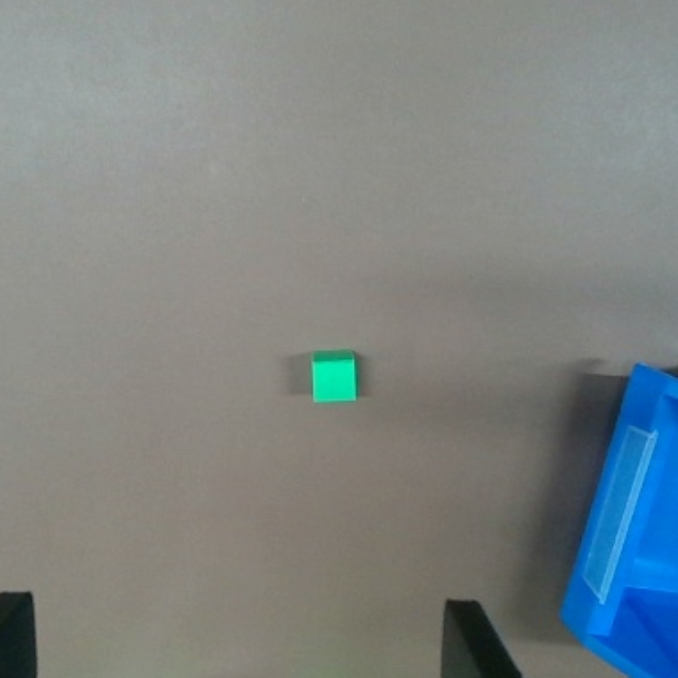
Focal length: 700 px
The distance from the gripper fingertips to the green cube is what?
The fingertips are 414 mm from the green cube.
